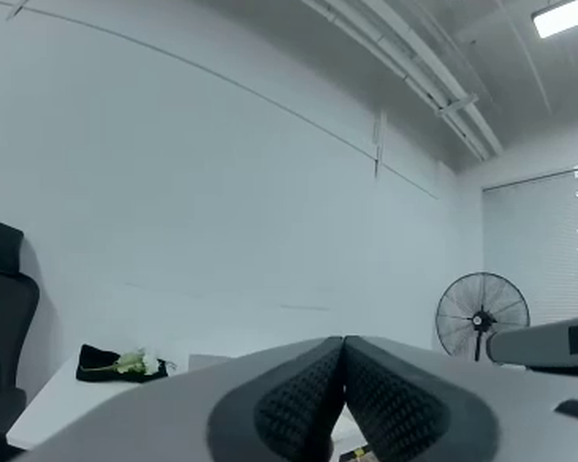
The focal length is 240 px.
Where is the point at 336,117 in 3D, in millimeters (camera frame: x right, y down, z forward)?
(300, -768, 1491)

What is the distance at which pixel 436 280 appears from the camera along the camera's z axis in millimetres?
1847

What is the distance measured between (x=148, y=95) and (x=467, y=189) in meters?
2.796

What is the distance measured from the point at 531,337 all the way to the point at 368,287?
4.688 ft

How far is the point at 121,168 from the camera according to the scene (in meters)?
0.933

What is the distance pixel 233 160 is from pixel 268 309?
74.9cm

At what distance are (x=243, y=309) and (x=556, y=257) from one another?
2.417m

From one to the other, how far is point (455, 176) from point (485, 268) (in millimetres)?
1077

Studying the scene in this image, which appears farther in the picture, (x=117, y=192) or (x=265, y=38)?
(x=265, y=38)

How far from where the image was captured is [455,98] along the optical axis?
142.9 cm

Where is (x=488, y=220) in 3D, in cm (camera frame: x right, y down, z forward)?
(193.6, -9.0, 182.8)

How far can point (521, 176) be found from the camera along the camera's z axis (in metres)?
1.561

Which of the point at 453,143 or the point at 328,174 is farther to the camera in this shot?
the point at 453,143

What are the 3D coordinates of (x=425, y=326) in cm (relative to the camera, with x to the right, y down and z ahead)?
(111.5, 83.3, 172.4)

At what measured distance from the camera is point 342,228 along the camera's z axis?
56.08 inches

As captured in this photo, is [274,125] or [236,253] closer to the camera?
[236,253]

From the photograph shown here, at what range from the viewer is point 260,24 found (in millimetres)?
1285

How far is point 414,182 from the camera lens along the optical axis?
1.816 m

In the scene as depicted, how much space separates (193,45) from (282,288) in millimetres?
1386

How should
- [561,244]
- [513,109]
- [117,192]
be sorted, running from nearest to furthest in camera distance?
[117,192] → [561,244] → [513,109]

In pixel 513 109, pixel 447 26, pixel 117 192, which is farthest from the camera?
pixel 513 109

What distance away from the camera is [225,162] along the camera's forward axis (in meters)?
1.144

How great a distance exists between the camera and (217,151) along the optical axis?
44.50 inches
